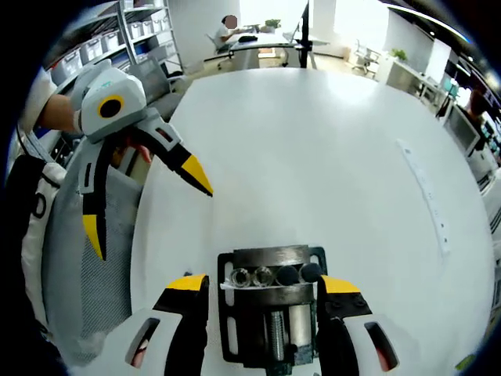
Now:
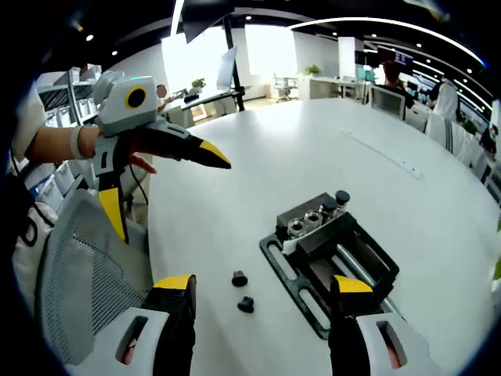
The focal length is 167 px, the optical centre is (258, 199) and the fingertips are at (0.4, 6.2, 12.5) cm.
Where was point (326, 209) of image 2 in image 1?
[280, 280]
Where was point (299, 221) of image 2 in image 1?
[247, 271]
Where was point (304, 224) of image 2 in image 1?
[250, 277]
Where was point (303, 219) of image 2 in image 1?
[252, 272]
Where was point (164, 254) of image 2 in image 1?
[150, 225]
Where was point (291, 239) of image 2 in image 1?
[230, 284]
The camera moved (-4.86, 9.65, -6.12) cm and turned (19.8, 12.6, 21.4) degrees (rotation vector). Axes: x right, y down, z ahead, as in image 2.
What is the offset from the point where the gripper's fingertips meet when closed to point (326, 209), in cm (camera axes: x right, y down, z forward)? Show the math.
Match in image 1: (280, 280)
Lens distortion: small
Without the rotation = (280, 280) rotated by (-19.8, -12.6, -21.4) degrees = (292, 353)
Disparity in y = 353 - 209 = 144 px
Pixels from centre = 353 - 199 = 154 px
Depth = (focal length * move down - pixels from centre * move ahead) / disparity = (167 * 9.65 - 154 * (-6.12)) / 144 = (1611.55 - (-942.48)) / 144 = 2554.03 / 144 = 17.7 cm
Right of the camera ≈ 7.7 cm
Down from the camera ≈ 1.1 cm
Offset = (right, down, depth) - fingertips = (7.7, 1.1, 17.7) - (0.4, 6.2, 12.5) = (7.3, -5.1, 5.2) cm
Between the fingers? no
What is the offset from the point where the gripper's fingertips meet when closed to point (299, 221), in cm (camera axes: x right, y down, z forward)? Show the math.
Match in image 1: (247, 271)
Lens distortion: small
Without the rotation = (247, 271) rotated by (-19.8, -12.6, -21.4) degrees = (250, 364)
Disparity in y = 364 - 221 = 143 px
Pixels from centre = 364 - 199 = 165 px
Depth = (focal length * move down - pixels from centre * move ahead) / disparity = (167 * 9.65 - 165 * (-6.12)) / 143 = (1611.55 - (-1009.8)) / 143 = 2621.35 / 143 = 18.3 cm
Right of the camera = (x - centre x) * depth / focal length = (299 - 258) * 18.3 / 167 = 4.5 cm
Down from the camera = (y - centre y) * depth / focal length = (221 - 199) * 18.3 / 167 = 2.4 cm
Offset = (right, down, depth) - fingertips = (4.5, 2.4, 18.3) - (0.4, 6.2, 12.5) = (4.1, -3.8, 5.8) cm
Between the fingers? no
